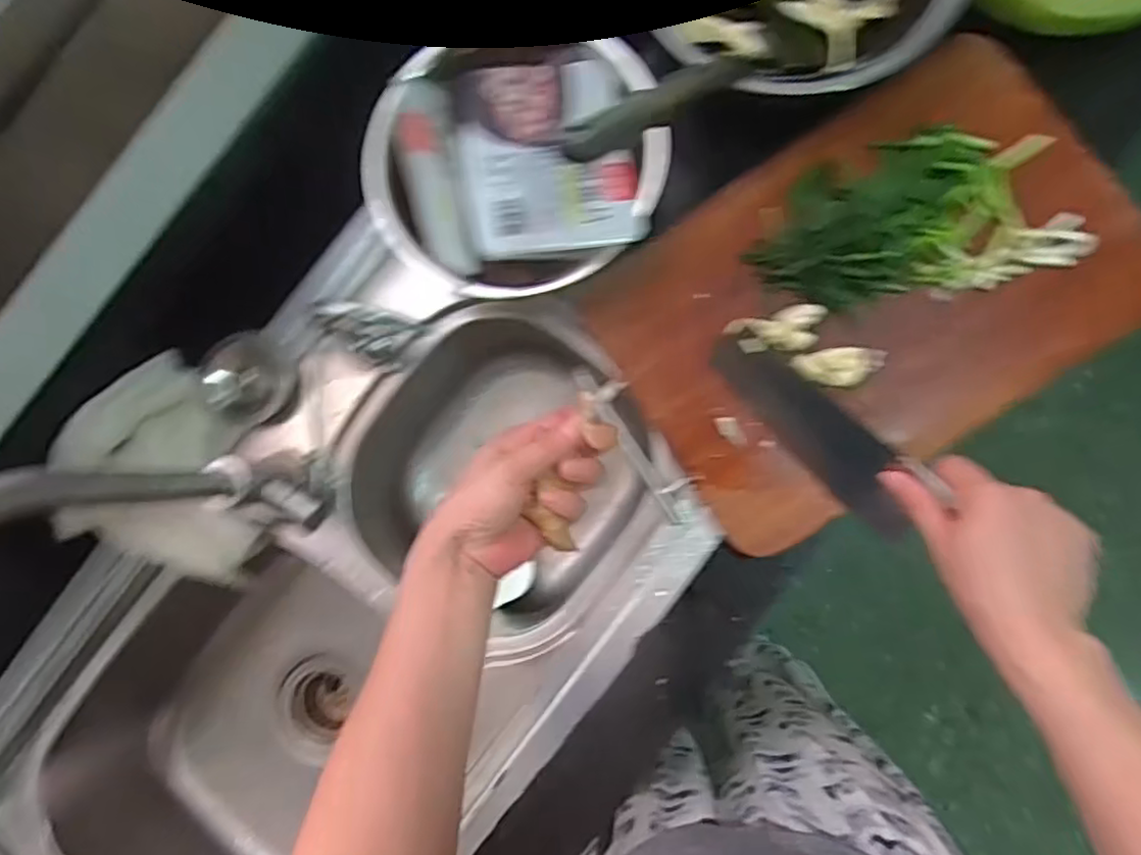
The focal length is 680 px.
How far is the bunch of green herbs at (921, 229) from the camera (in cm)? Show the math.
Opposite edges: (796, 297), (1081, 216)
Physical span ~ 23.4 cm
Span in the image = sqrt((1081 - 796)**2 + (297 - 216)**2) = 296 px
Distance = focal length * physical span / span in the image = 680 * 23.4 / 296 = 53.8 cm
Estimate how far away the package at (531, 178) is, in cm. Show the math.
Opposite edges: (550, 63), (550, 257)
Physical span ~ 15.3 cm
Span in the image = 257 - 63 = 194 px
Distance = focal length * physical span / span in the image = 680 * 15.3 / 194 = 53.6 cm
